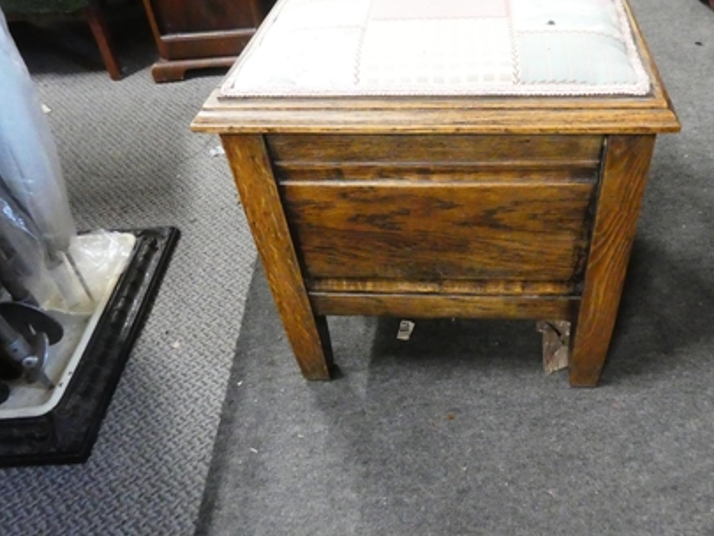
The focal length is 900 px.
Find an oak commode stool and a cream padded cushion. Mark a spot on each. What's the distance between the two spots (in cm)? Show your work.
Oak commode stool: at (446, 140), depth ≈ 88.2 cm
Cream padded cushion: at (446, 27), depth ≈ 91.4 cm
Difference in the image plane ≈ 11.7 cm
Depth difference = 91.4 - 88.2 = 3.2 cm
Total distance = √(difference in the image plane² + depth difference²) = √(11.7² + 3.2²) = 12.1 cm
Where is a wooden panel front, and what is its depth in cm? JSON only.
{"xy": [436, 148], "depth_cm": 89.0}
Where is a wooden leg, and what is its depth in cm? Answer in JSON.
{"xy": [609, 253], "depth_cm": 95.7}
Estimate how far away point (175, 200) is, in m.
1.488
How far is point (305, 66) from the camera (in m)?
0.888
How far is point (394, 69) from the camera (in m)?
0.875
